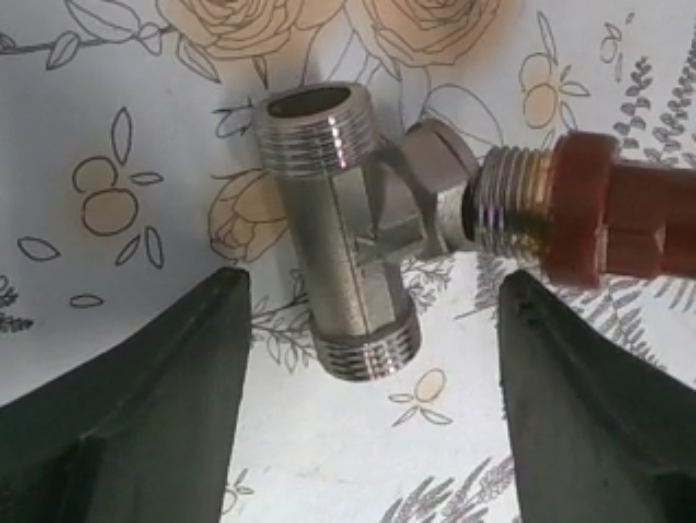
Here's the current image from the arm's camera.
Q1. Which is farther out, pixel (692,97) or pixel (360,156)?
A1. Pixel (692,97)

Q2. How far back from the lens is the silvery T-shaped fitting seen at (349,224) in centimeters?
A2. Roughly 14.3 centimetres

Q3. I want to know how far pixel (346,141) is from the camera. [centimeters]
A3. Roughly 13.6 centimetres

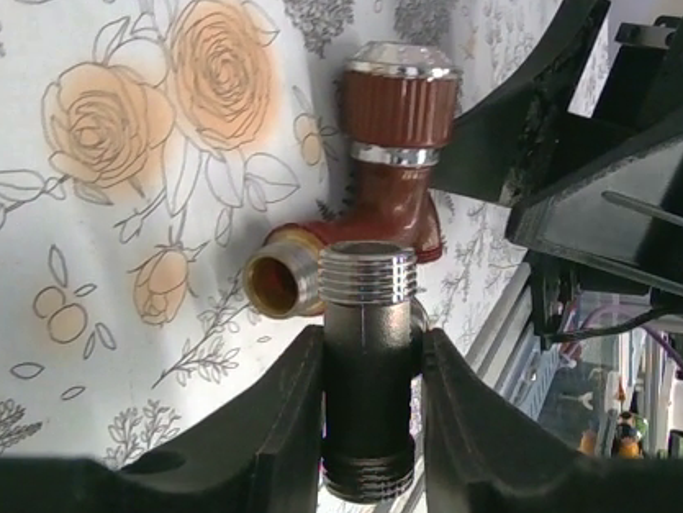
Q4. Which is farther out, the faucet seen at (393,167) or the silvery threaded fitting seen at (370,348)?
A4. The faucet

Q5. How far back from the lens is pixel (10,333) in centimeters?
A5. Roughly 12.4 centimetres

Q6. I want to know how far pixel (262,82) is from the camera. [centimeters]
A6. Roughly 18.2 centimetres

